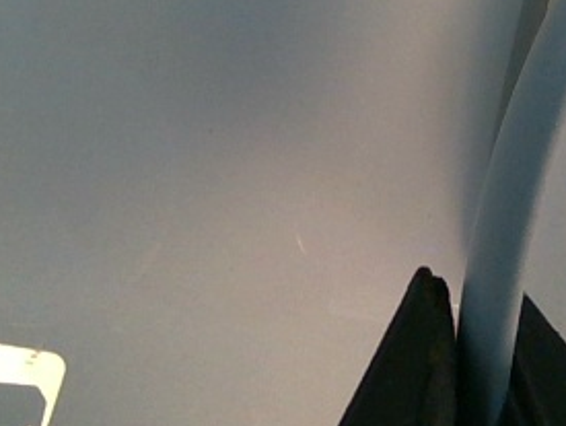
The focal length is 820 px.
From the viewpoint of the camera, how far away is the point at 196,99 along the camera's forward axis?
35.9 centimetres

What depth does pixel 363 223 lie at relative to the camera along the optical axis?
0.405 m

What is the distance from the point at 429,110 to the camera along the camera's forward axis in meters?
0.423

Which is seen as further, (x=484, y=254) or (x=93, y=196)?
(x=93, y=196)

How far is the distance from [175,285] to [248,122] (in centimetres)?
7.7

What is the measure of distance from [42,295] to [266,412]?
0.115 metres

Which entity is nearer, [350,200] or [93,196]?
[93,196]

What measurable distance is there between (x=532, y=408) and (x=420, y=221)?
1.152 feet

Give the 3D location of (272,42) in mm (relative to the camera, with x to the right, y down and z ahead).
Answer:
(-5, -79, 375)

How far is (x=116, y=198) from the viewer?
344mm

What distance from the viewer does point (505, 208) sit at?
87mm

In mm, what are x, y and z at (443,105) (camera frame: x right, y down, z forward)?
(85, -57, 428)

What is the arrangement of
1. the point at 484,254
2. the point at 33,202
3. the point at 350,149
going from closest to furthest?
the point at 484,254 → the point at 33,202 → the point at 350,149

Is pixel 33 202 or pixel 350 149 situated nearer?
pixel 33 202

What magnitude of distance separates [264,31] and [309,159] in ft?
0.207

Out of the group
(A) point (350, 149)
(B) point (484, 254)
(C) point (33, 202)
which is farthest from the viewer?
(A) point (350, 149)

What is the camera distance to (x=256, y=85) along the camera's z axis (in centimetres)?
37.2

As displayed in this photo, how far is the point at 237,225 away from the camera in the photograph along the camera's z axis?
371mm

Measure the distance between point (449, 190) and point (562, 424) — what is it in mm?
365

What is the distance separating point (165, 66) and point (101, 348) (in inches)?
4.60

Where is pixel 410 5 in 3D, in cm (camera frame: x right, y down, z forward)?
(6.6, -10.8, 41.4)

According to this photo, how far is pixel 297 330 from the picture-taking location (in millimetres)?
390

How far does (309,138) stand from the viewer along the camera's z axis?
1.273 ft
